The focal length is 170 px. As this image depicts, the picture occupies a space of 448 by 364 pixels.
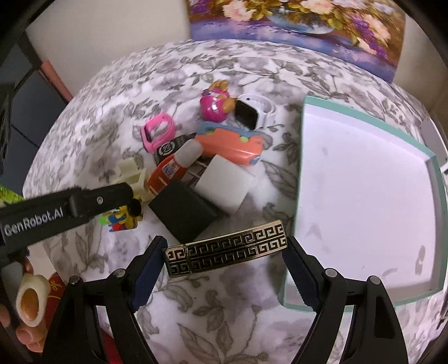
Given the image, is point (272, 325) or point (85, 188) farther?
point (85, 188)

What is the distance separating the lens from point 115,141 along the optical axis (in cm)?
23.9

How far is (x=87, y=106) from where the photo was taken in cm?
33.5

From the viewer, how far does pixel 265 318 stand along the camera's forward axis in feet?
0.410

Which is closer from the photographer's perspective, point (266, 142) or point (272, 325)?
point (272, 325)

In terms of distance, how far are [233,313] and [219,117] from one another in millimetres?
213

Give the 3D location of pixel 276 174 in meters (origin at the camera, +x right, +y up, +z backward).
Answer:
(0.056, 0.020, -0.176)

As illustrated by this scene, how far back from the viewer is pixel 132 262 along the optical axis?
8.0 centimetres

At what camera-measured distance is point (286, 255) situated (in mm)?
107

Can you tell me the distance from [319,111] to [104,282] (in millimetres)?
272

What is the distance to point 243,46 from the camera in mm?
303

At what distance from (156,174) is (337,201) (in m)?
0.191

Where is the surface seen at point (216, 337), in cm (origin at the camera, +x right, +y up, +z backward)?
(-0.6, -14.0, -12.3)

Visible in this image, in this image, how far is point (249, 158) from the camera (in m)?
0.167

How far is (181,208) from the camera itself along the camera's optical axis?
14.1 cm

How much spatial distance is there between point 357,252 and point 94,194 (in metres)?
0.234

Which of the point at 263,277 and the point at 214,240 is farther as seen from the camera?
the point at 263,277
